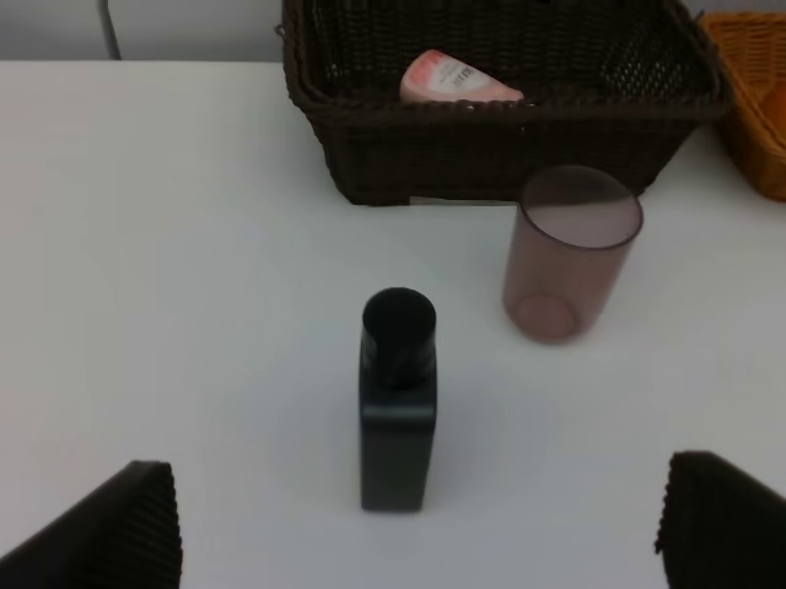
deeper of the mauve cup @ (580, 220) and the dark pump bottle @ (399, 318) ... mauve cup
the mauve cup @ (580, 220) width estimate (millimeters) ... 62
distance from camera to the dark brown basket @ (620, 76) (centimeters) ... 63.4
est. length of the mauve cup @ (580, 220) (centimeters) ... 11.0
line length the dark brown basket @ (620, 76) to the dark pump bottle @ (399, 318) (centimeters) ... 43.3
